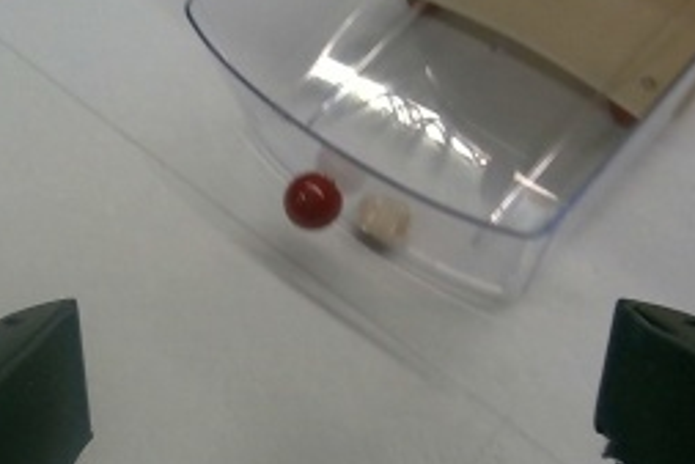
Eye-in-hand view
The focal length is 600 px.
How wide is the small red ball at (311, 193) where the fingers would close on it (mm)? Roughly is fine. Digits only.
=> 17
